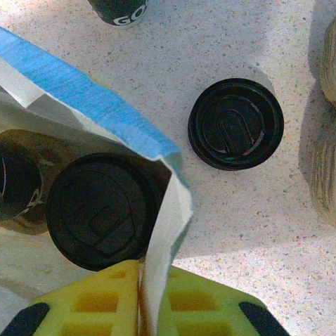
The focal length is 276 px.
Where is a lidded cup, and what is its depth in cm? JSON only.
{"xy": [98, 211], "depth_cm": 19.7}
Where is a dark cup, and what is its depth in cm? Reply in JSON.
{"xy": [119, 10], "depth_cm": 28.4}
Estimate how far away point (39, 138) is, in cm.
29.0
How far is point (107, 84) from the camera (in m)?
0.328
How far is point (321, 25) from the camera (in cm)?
29.9
